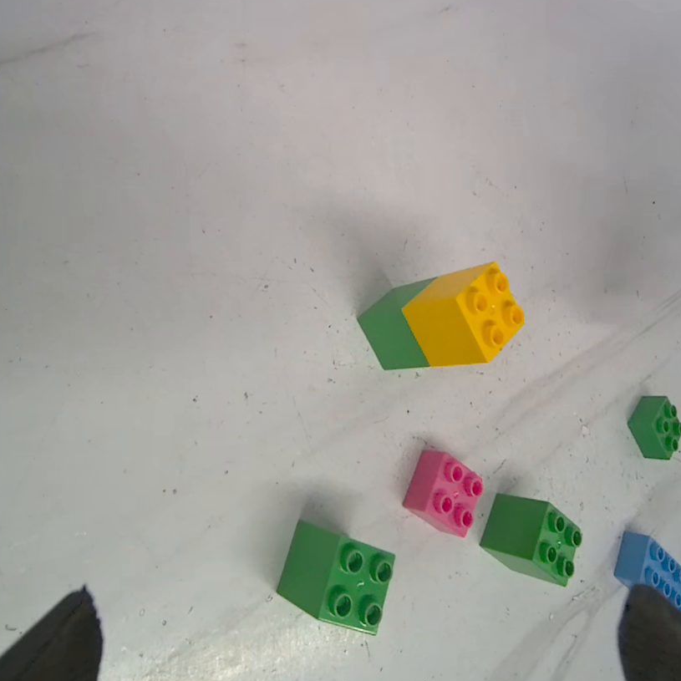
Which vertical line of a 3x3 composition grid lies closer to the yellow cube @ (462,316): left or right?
right
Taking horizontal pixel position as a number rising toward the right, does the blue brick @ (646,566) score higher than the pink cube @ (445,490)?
yes
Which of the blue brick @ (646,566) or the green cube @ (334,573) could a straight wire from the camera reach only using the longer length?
the blue brick
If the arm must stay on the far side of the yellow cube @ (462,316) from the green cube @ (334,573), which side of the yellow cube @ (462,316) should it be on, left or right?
right
